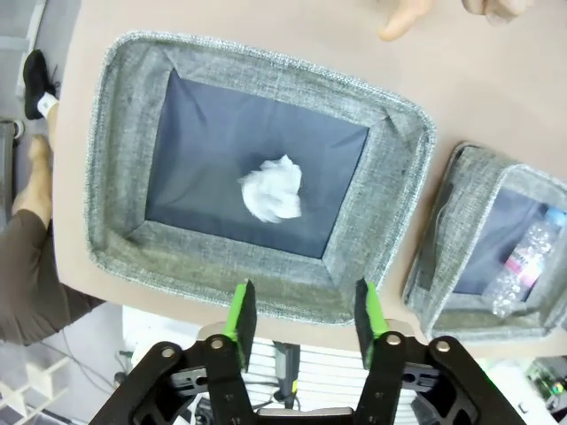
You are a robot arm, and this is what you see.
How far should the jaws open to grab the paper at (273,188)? 5.8 cm
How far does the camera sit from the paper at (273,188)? 30.1 cm
